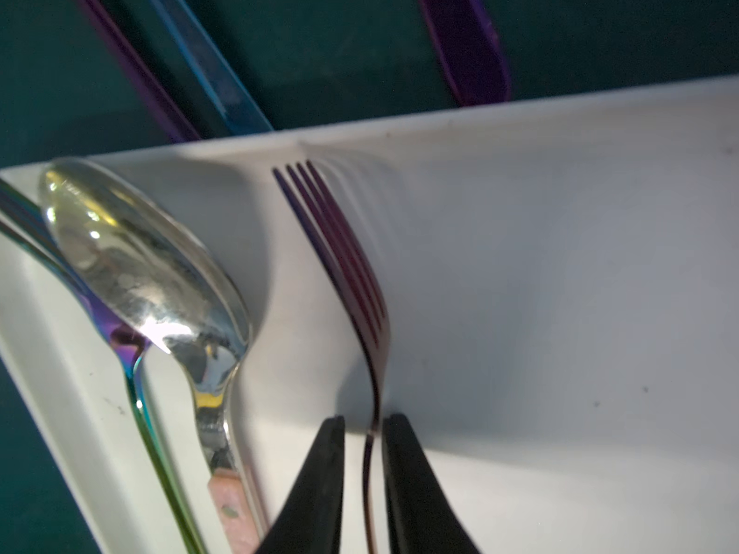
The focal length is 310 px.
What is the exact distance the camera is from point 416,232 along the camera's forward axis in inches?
3.13

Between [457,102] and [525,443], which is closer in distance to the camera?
[457,102]

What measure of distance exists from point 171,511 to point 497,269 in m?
0.155

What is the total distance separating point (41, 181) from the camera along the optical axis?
0.061 metres

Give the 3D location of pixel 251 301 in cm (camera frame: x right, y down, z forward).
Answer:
(-3.5, 0.7, 9.1)

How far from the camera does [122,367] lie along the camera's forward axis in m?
0.106

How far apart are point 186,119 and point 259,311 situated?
0.171ft

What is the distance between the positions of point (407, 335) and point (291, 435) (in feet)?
0.176

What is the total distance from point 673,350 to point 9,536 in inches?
11.70

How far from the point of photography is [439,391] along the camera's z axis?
94mm

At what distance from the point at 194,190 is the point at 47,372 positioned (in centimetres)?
9.1

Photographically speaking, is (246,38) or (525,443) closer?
(246,38)

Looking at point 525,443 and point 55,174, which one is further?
point 525,443

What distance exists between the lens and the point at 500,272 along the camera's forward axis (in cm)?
8.0

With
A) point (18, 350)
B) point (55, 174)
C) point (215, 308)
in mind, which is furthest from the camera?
point (18, 350)

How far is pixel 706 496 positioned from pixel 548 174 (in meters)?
0.097

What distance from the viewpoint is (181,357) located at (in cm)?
8.9

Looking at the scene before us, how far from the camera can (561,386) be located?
8.8 cm

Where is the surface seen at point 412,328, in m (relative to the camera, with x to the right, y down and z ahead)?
(0.012, 0.013, 0.088)

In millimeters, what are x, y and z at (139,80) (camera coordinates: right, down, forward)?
(-60, -48, 78)

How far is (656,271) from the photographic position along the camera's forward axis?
0.076 metres

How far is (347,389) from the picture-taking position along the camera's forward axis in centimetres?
9.7

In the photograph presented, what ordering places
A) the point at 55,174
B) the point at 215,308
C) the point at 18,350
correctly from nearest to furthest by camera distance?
1. the point at 55,174
2. the point at 215,308
3. the point at 18,350
